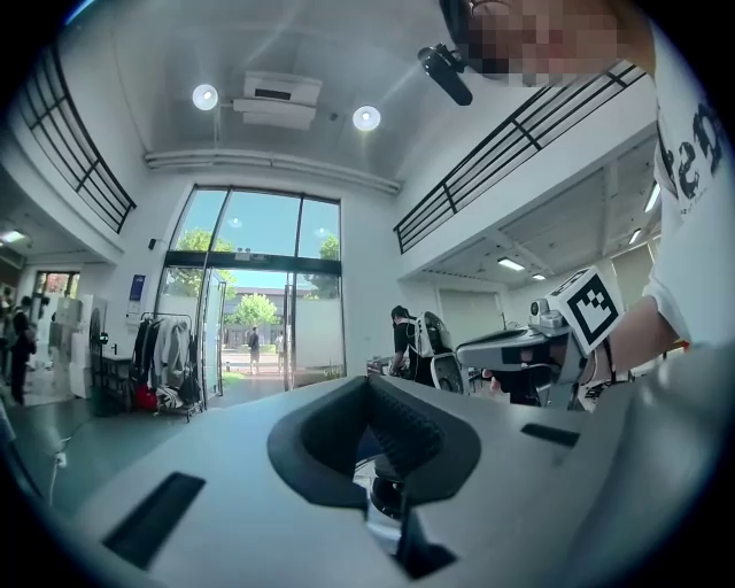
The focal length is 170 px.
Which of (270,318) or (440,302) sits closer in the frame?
(270,318)

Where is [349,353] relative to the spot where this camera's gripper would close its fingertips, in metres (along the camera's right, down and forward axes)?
(-0.361, 1.136, 3.229)

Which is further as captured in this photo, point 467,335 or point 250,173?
point 467,335

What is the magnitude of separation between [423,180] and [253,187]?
4.210 meters

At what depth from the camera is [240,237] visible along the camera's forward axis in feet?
10.566

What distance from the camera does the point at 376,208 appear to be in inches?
178.83

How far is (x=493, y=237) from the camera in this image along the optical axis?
2574 millimetres

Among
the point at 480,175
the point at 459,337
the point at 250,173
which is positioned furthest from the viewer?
the point at 459,337

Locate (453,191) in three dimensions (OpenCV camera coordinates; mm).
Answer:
(1636, -1962, 2838)

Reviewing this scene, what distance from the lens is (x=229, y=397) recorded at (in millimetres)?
2794

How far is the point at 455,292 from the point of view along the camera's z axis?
4979 millimetres

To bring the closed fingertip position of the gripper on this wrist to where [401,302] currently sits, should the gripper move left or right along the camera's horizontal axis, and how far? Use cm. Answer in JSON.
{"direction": "right", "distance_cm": 80.1}

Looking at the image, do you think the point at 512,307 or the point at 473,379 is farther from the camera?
the point at 512,307

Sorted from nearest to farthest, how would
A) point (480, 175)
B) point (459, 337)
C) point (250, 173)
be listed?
point (480, 175) < point (250, 173) < point (459, 337)

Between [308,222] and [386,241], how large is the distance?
6.622 feet

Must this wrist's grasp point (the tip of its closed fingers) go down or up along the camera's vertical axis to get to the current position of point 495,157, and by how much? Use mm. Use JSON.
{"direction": "up", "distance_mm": 2256}

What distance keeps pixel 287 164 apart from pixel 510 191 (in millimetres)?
4489

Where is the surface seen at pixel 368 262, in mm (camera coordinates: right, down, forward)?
(15, -732, 4010)

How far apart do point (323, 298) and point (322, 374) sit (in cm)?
154.5

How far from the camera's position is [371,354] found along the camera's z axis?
347.4 centimetres

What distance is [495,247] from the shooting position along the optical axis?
3133mm

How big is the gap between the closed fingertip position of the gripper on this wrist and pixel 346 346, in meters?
3.421

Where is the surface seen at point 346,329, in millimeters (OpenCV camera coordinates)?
(-428, 719, 3446)

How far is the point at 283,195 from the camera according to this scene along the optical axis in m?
3.860

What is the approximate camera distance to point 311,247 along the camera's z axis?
379.7 centimetres

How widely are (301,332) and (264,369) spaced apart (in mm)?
1143

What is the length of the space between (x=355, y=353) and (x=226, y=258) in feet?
10.723
